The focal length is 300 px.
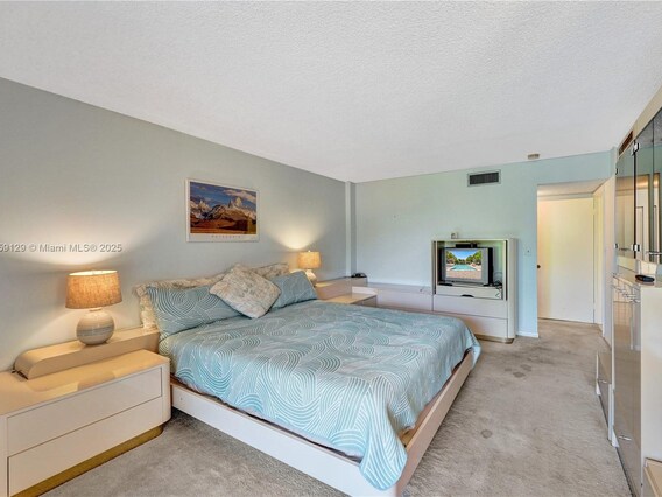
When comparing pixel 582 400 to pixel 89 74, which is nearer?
pixel 89 74

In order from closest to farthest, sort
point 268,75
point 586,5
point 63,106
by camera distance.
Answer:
point 586,5, point 268,75, point 63,106

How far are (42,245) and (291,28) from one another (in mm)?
2336

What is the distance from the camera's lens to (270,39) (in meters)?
1.67

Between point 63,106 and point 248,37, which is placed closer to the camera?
point 248,37

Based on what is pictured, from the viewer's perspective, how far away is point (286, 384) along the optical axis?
178 cm

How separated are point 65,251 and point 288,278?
203cm

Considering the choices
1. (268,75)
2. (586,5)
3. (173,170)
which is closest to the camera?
(586,5)

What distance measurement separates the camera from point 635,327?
1518 millimetres

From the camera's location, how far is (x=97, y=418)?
6.44 feet

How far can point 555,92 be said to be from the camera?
2166 millimetres

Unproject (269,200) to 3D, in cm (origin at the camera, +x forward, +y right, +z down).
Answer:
(411, -81, -66)

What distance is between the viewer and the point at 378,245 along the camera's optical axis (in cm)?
549

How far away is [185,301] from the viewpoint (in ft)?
9.07

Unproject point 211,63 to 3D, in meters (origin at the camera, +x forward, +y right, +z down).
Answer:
(1.92, -0.74, -1.15)

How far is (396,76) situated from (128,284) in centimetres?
279

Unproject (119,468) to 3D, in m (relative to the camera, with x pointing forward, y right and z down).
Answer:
(1.95, -1.31, 1.37)

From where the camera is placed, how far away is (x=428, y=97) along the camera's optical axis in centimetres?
229

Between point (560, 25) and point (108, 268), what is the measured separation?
3.52 m

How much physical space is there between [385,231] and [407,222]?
0.44 m

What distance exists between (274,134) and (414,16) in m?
1.92

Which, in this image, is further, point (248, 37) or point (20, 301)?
point (20, 301)

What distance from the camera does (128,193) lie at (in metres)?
2.78
